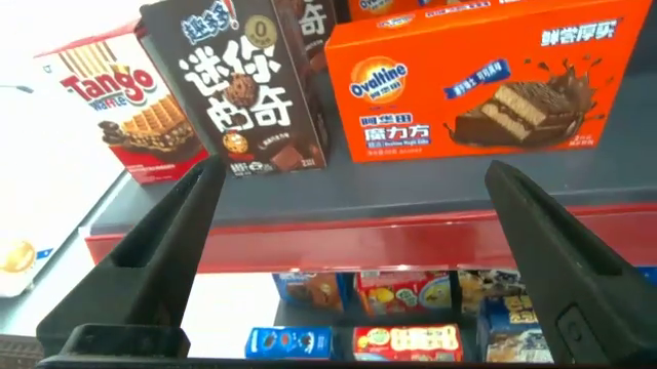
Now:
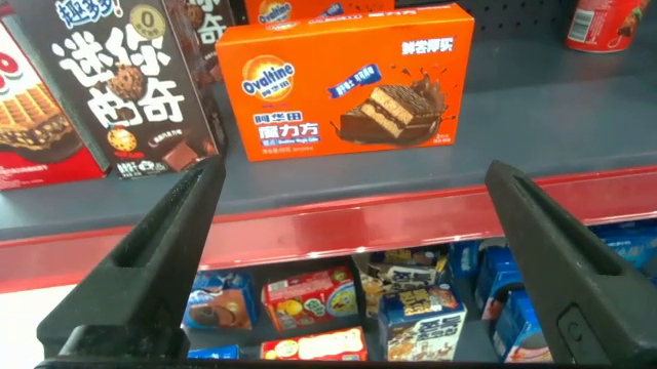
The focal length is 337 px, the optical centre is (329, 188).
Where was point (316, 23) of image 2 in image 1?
[435, 15]
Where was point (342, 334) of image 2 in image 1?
[436, 330]
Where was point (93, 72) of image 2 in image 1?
[212, 82]
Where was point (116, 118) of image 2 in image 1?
[230, 123]
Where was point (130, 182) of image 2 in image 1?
[241, 181]
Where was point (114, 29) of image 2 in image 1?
[230, 41]
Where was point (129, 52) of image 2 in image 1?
[243, 62]
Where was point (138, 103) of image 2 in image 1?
[250, 109]
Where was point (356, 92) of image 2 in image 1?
[478, 91]
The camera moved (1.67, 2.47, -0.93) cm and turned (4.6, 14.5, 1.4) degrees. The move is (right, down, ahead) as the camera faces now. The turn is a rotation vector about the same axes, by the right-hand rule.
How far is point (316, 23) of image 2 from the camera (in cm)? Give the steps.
In image 1: (435, 15)
Lens distortion: small
Corrected for the turn = (435, 15) rotated by (-4.6, -14.5, -1.4) degrees = (341, 53)
Disparity in y = 53 - 23 = 30 px
Pixels from centre = 53 - 188 = -135 px
Depth = (focal length × move down - pixels from centre × move ahead) / disparity = (337 × 2.47 - (-135) × (-0.93)) / 30 = (832.39 - 125.55) / 30 = 706.84 / 30 = 23.6 cm
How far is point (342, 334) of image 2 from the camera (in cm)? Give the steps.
In image 1: (436, 330)
Lens distortion: small
Corrected for the turn = (436, 330) rotated by (-4.6, -14.5, -1.4) degrees = (353, 354)
Disparity in y = 354 - 334 = 20 px
Pixels from centre = 354 - 188 = 166 px
Depth = (focal length × move down - pixels from centre × move ahead) / disparity = (337 × 2.47 - 166 × (-0.93)) / 20 = (832.39 - (-154.38)) / 20 = 986.77 / 20 = 49.3 cm
